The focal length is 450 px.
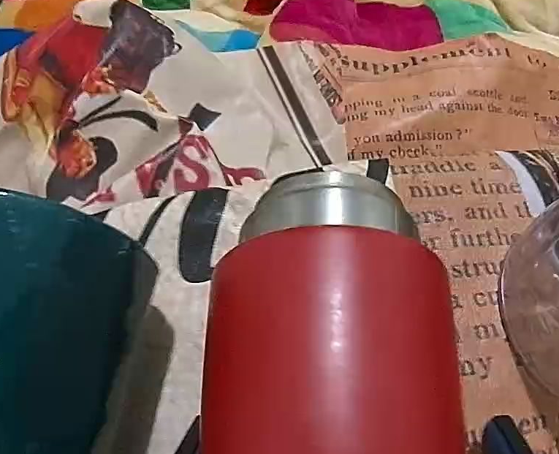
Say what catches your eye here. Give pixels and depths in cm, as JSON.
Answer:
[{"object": "dark green cup", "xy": [11, 365], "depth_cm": 7.8}, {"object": "red flask", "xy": [332, 423], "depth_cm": 7.1}]

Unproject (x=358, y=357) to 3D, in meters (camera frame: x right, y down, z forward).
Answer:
(0.014, 0.023, 0.076)

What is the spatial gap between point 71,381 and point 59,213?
0.036m

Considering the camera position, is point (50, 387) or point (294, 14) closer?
point (50, 387)

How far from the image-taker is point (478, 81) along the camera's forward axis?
0.306m

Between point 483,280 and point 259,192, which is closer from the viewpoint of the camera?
point 483,280

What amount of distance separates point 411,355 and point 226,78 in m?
0.276

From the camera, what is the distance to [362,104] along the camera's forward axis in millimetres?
316

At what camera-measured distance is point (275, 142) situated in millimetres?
301

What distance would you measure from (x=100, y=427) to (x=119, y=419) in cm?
3.6

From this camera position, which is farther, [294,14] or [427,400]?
[294,14]

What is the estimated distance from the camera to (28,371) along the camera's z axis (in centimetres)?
8.1

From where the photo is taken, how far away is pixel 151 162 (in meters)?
0.242

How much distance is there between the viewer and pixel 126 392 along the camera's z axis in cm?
13.2

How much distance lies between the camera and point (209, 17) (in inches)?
16.72

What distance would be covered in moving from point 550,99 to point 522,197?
0.221m

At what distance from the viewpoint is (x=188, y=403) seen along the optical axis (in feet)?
0.424

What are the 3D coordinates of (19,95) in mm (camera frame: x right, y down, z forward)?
(-209, -112, 305)
